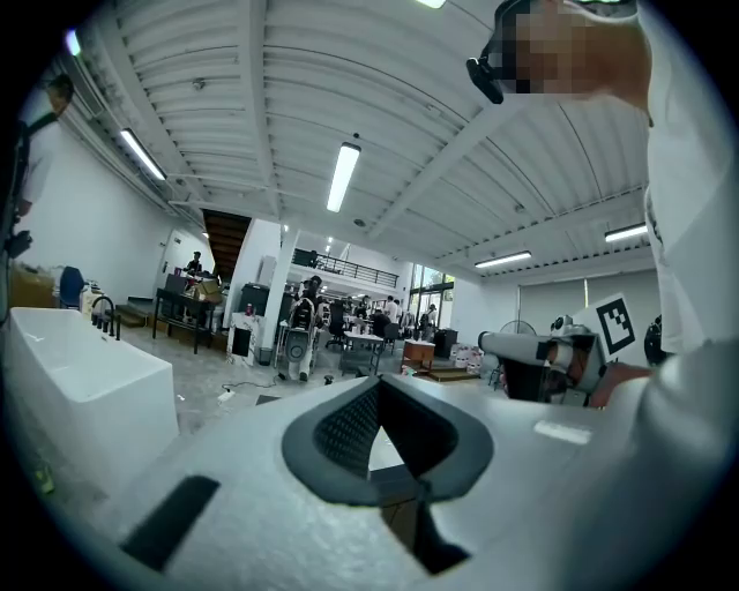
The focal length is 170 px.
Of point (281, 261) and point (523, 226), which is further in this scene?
point (281, 261)

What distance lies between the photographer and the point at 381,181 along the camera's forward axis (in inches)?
83.32

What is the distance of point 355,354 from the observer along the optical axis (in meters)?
3.60

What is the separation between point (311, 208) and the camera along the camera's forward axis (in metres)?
3.01

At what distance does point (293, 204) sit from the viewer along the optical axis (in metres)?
2.94

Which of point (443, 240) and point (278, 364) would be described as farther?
point (443, 240)

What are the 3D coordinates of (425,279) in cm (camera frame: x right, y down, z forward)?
(175.5, -47.0, 582.4)

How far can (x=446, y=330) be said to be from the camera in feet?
16.05

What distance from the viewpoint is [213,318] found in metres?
2.46

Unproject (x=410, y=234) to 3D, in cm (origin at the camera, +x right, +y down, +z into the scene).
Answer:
(74.6, -121.1, 344.7)

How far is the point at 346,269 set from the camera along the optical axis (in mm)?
5692

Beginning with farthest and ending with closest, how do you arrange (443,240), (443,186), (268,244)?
(268,244) → (443,240) → (443,186)

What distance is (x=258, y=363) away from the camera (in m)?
2.51

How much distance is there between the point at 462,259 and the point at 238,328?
4449mm

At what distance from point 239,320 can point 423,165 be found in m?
3.31

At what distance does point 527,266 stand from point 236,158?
20.225 ft

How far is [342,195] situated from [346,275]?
3.72 m

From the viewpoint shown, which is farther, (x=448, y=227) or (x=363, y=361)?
(x=363, y=361)

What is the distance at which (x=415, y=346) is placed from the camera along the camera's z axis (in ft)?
11.85

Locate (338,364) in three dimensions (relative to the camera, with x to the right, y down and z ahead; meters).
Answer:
(-0.697, 1.398, 3.270)

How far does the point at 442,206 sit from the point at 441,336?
12.269ft

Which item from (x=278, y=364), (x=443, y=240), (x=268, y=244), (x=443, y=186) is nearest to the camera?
(x=443, y=186)

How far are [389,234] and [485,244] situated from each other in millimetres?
1959
